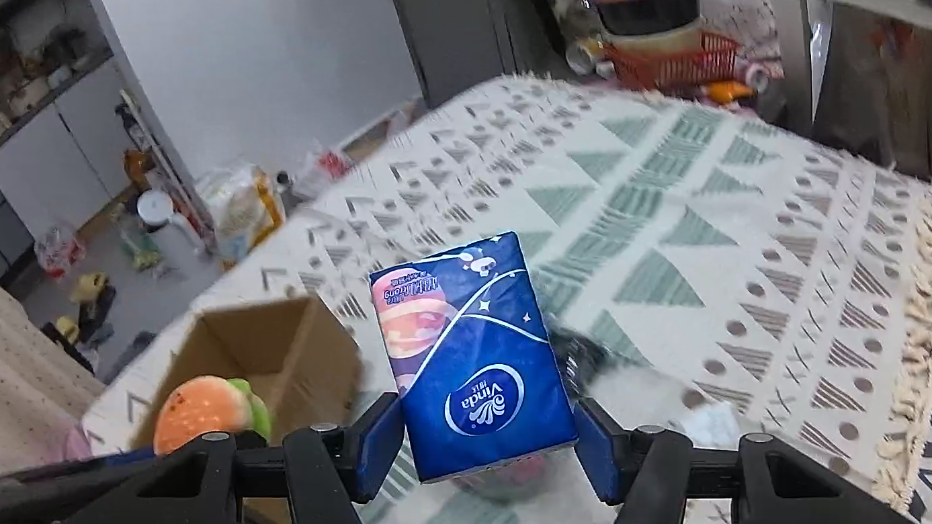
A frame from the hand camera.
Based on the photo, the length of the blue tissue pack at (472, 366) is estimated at 2.5in.
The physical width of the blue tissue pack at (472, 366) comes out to 1.7in.
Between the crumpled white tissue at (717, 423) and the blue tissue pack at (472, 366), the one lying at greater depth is the crumpled white tissue.
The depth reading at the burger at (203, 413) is 6.8in.
